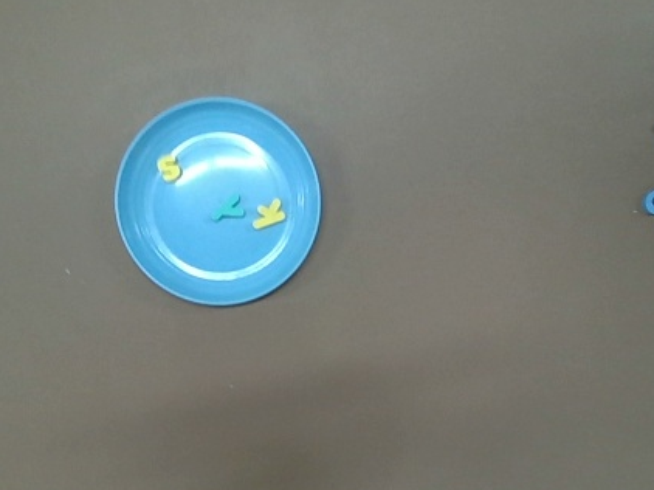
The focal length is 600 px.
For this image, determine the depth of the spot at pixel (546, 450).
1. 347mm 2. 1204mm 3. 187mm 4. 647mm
4
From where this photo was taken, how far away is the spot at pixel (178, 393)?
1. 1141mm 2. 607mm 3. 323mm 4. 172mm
2
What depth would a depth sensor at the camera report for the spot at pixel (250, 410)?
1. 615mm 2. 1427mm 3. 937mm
1
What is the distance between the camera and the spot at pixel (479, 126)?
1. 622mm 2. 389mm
1
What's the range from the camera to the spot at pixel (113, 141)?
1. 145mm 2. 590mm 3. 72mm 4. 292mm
2
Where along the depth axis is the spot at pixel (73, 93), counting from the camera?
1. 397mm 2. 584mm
2
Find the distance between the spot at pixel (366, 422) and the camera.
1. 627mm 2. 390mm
1
